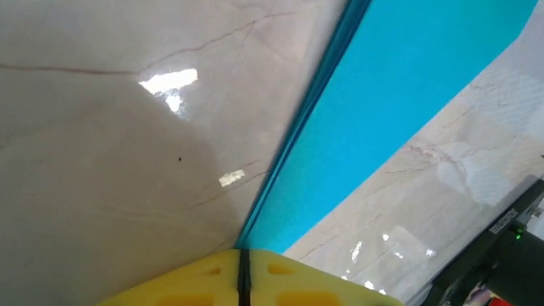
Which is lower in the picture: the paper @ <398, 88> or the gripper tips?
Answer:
The gripper tips
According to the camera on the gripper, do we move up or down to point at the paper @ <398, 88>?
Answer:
up
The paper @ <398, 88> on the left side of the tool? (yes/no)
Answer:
No
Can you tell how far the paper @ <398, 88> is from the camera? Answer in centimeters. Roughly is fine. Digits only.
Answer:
10
